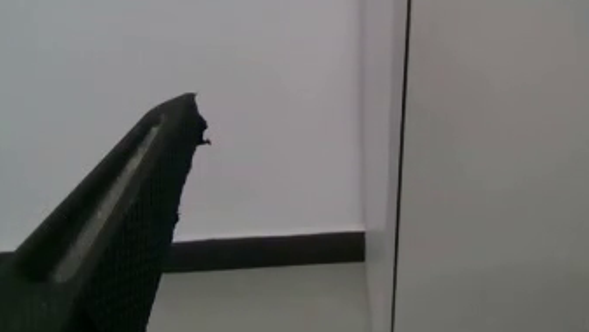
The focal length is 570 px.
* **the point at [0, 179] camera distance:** 72 cm
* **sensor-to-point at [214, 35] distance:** 60 cm
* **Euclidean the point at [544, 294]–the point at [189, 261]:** 46 cm
